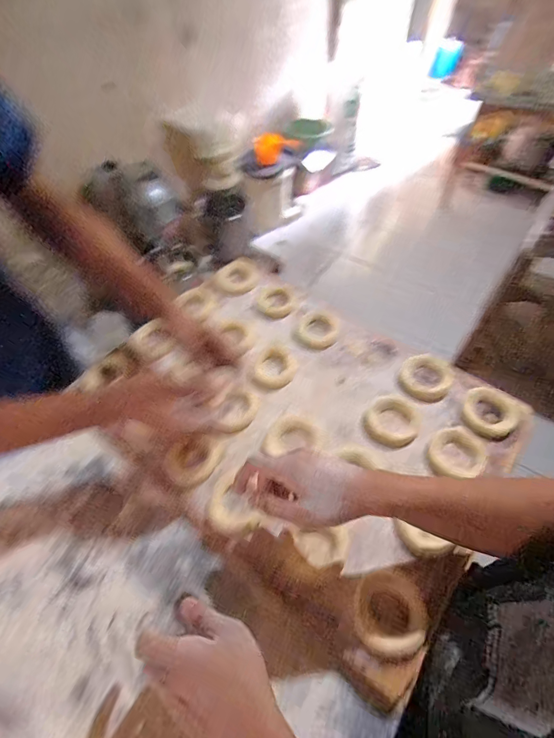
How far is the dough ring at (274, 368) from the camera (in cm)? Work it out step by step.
Edges: (274, 345), (274, 390)
Physical span: about 7.5 cm
Span in pixels = 390 - 345 = 45 px
Focal length: about 360 px
Depth = focal length * physical span / span in pixels = 360 * 7.5 / 45 = 60.0 cm
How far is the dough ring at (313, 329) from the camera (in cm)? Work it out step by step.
Edges: (293, 332), (339, 332)
Physical span: about 8.1 cm
Span in pixels = 339 - 293 = 46 px
Depth = focal length * physical span / span in pixels = 360 * 8.1 / 46 = 63.4 cm
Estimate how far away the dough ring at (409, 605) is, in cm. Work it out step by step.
Edges: (390, 570), (390, 661)
Physical span: about 10.1 cm
Span in pixels = 661 - 570 = 91 px
Depth = focal length * physical span / span in pixels = 360 * 10.1 / 91 = 40.0 cm
